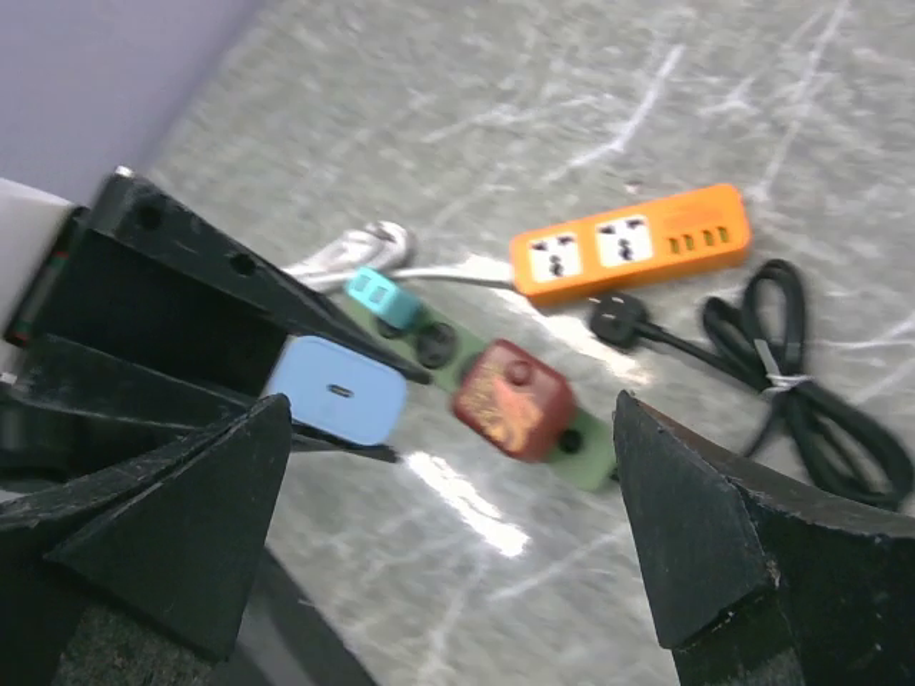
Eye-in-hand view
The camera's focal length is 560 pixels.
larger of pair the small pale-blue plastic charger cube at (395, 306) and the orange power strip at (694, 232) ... orange power strip
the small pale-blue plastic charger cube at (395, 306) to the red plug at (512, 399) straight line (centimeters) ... 12.5
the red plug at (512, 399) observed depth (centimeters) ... 32.8
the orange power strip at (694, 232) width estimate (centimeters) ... 5.5
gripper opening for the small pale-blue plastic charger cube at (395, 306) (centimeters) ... 2.5
